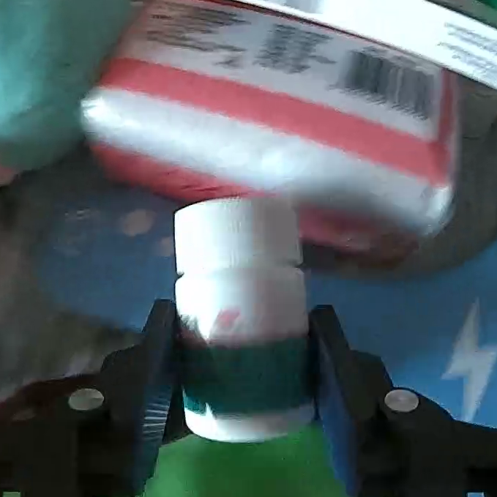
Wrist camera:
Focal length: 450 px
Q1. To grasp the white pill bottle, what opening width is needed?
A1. 0.029m

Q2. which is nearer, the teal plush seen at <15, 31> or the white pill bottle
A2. The white pill bottle

